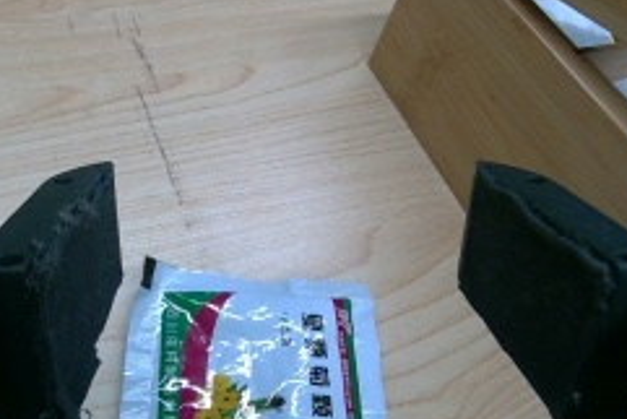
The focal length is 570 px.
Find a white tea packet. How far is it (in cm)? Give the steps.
Position in the image: (251, 378)
Opposite edges: (122, 372), (384, 398)
Apparent size = √((384 − 122)² + (398 − 372)²) = 263 px
Real size ≈ 8.2 cm
Distance from the camera = focal length × real size / apparent size = 570 × 8.2 / 263 = 17.8 cm
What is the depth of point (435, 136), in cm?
24.6
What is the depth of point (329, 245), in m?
0.215
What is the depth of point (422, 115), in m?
0.251
